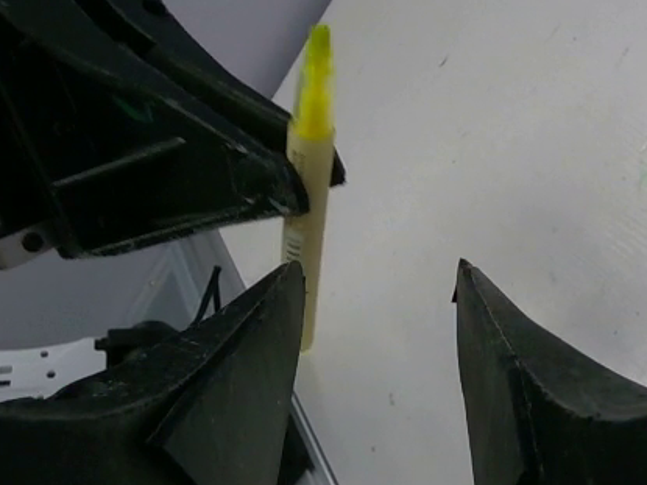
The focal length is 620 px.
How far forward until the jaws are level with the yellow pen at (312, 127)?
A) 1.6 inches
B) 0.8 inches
B)
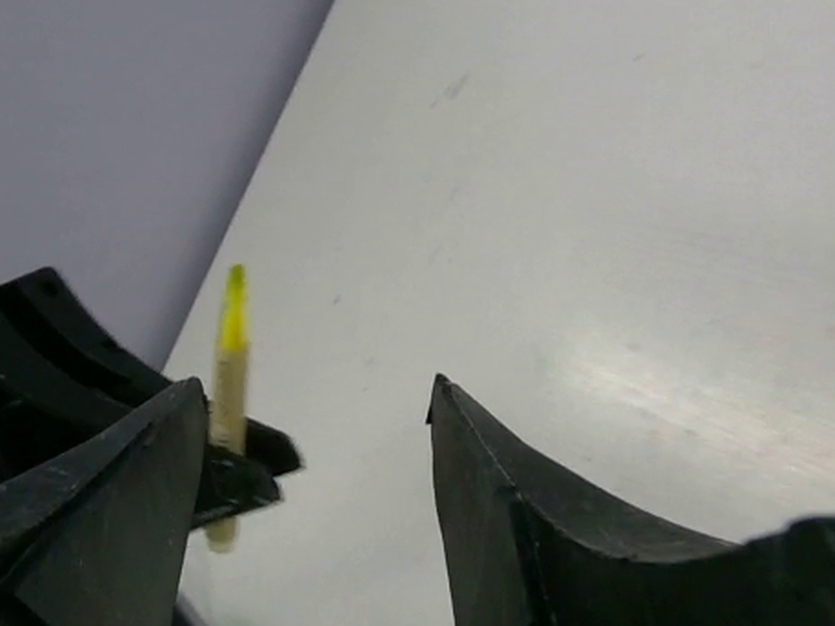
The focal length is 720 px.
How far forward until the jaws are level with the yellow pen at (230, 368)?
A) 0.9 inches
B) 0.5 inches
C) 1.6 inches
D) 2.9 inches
C)
